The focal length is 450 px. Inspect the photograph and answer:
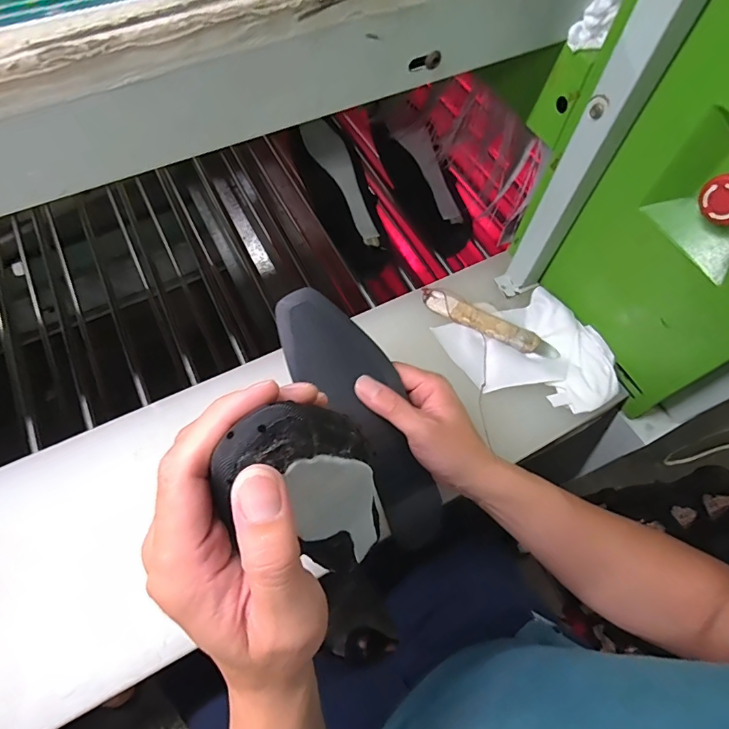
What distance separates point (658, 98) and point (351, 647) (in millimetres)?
981

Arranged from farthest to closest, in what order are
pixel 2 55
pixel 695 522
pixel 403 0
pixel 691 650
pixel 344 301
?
pixel 344 301
pixel 695 522
pixel 691 650
pixel 403 0
pixel 2 55

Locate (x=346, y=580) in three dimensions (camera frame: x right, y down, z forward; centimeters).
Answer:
(-4.1, 48.8, 101.4)

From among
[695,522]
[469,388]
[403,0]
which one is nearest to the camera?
[403,0]

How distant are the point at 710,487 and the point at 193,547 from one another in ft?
2.669

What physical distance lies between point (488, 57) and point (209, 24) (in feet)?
0.757

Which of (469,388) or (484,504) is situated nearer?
(484,504)

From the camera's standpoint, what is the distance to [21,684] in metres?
0.379

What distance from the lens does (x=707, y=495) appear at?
0.687m

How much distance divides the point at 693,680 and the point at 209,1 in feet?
1.600

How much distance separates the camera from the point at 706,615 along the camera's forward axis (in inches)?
13.78

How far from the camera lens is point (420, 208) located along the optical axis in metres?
0.681

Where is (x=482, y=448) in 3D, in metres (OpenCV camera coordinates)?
(0.102, 0.072, 0.387)

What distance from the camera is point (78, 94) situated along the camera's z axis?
25.8cm

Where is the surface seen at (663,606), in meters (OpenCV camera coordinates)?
(0.243, 0.197, 0.364)

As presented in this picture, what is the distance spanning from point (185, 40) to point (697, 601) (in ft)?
1.747

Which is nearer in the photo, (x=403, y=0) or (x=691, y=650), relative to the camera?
(x=403, y=0)

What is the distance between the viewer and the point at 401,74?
1.149ft

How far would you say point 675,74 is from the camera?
337 millimetres

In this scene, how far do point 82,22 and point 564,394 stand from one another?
0.499 meters

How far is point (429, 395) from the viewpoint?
0.400 metres

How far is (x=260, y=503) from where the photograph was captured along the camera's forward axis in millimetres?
171
